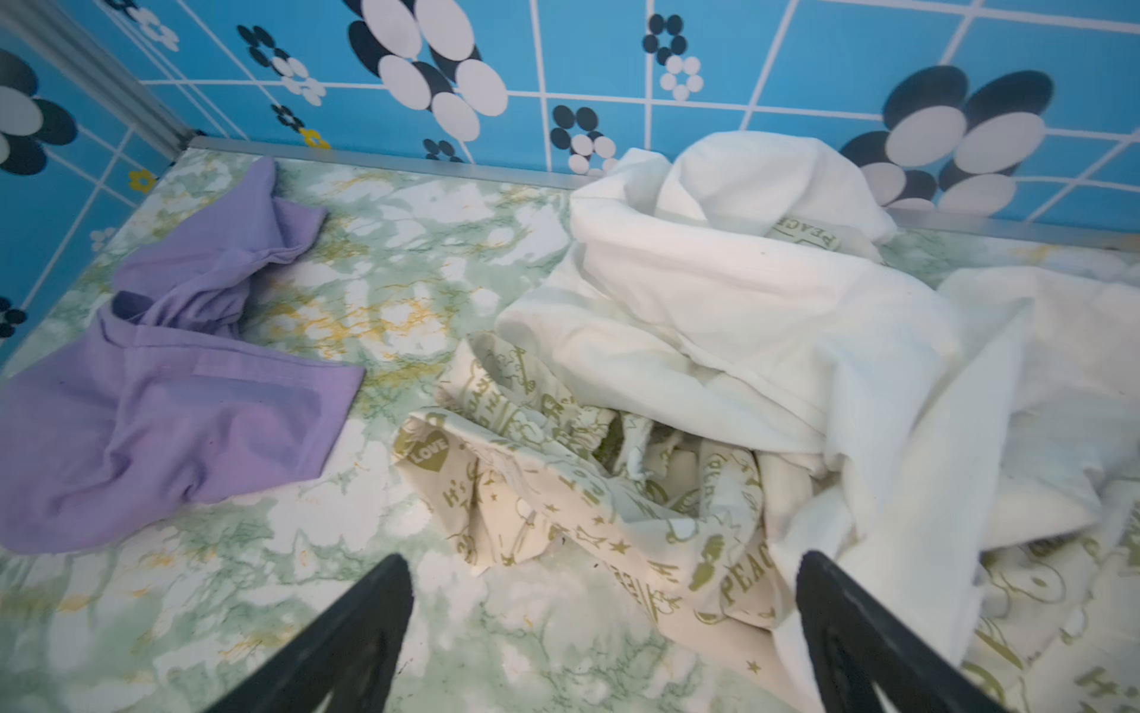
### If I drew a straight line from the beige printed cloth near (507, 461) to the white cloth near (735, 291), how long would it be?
The white cloth near (735, 291) lies at a distance from the beige printed cloth near (507, 461) of about 6.3 inches.

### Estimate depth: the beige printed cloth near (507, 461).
The picture puts the beige printed cloth near (507, 461) at a depth of 8.0 inches.

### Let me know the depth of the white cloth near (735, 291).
From where the picture was taken, the white cloth near (735, 291) is about 9.6 inches away.

